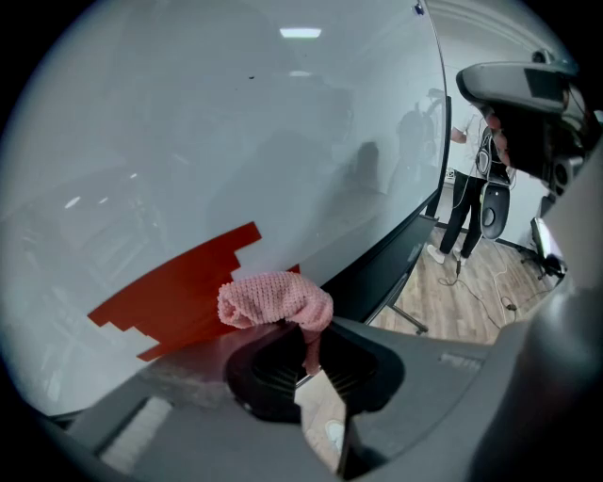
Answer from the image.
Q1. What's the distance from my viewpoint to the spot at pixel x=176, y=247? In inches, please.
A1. 2.0in.

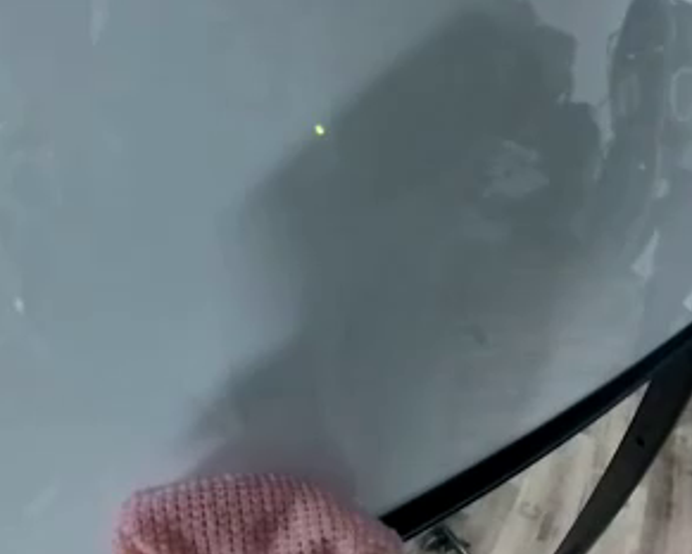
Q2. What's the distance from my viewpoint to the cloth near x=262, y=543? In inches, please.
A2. 2.8in.

